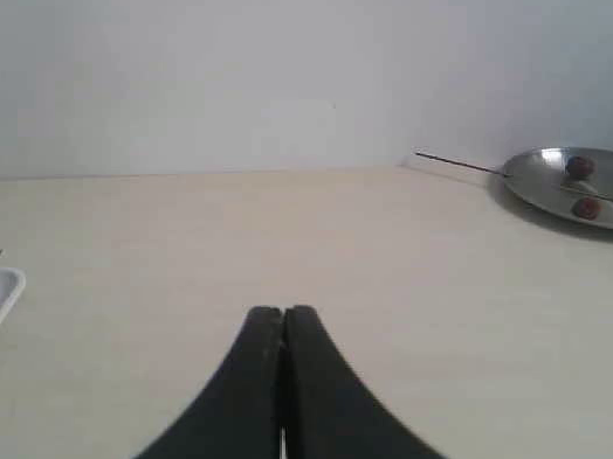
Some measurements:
**I'm trying to figure out if pixel (274, 195) or pixel (353, 391) is closer to the camera. Which?
1: pixel (274, 195)
2: pixel (353, 391)**
2

**I'm trying to figure out if pixel (115, 53) or pixel (125, 320) is closer to the camera. Which?
1: pixel (115, 53)
2: pixel (125, 320)**
2

**I'm trying to figure out if pixel (349, 201) or pixel (519, 357) is closer to the camera. Which?
1: pixel (519, 357)
2: pixel (349, 201)**
1

**Depth to pixel (231, 182), please.
1: 108.5 centimetres
2: 65.8 centimetres**
2

**need distance pixel (519, 357) to pixel (125, 320)
1: 29.1 centimetres
2: 42.9 centimetres
3: 13.5 centimetres
4: 19.8 centimetres**
1

**Pixel (274, 195) from pixel (349, 201), distance?
1: 17.4 centimetres
2: 3.9 centimetres
3: 8.2 centimetres
4: 36.8 centimetres**
3

